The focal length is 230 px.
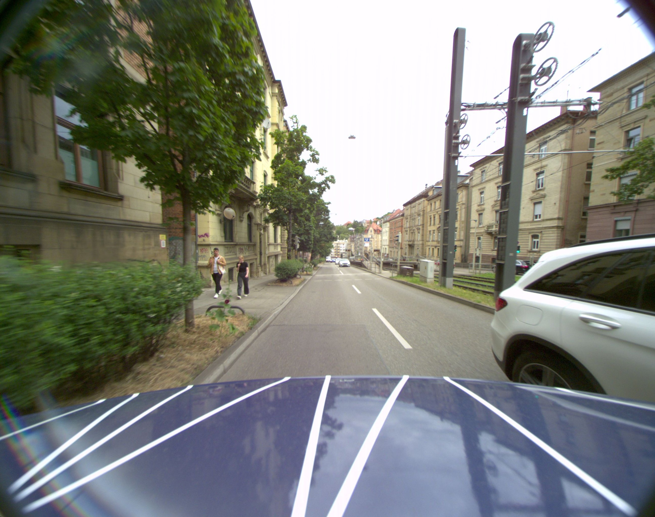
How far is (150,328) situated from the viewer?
7.44ft

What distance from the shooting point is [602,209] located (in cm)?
1965

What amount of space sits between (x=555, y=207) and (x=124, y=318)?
33.9m

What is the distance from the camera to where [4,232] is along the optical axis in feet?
12.0

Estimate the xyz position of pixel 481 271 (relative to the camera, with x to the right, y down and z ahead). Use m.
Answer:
(1.91, 0.13, 2.87)

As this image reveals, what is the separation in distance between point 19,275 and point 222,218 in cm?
768

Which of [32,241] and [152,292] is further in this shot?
[32,241]

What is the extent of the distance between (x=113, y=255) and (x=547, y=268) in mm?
8087

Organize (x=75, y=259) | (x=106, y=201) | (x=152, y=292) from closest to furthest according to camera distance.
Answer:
(x=152, y=292)
(x=75, y=259)
(x=106, y=201)

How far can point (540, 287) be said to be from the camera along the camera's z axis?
2.05 meters

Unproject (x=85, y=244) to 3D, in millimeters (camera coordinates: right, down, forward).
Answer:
(-5117, -342, 4836)

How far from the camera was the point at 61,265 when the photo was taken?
4.42 metres

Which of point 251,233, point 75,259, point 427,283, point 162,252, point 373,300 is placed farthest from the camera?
point 251,233

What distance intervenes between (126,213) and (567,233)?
114 ft

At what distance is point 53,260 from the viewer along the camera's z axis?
4.30 metres

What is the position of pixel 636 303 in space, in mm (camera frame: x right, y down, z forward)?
(1992, 271, 1487)

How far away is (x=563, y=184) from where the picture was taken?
2319 centimetres

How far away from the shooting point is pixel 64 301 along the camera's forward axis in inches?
71.7

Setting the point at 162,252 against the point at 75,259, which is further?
the point at 162,252

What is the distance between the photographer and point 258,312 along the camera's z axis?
6.90 meters

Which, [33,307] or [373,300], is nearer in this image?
[33,307]

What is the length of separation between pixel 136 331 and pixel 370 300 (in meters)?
7.82

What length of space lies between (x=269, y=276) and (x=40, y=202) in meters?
14.3
